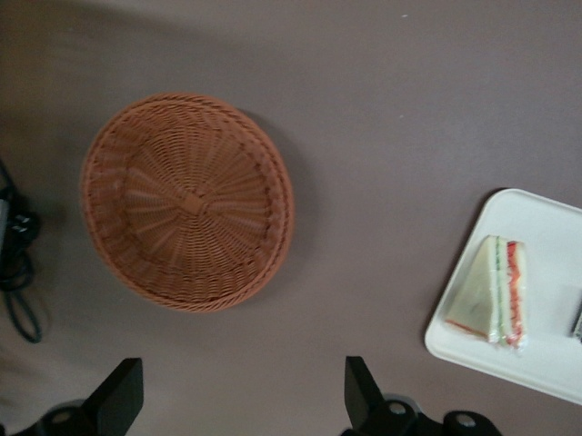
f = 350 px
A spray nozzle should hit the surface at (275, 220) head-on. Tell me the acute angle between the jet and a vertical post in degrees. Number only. 60
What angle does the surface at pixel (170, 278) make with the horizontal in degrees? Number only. 53
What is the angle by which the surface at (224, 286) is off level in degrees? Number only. 57
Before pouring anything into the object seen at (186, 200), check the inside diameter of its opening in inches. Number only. 11
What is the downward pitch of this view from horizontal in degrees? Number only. 76
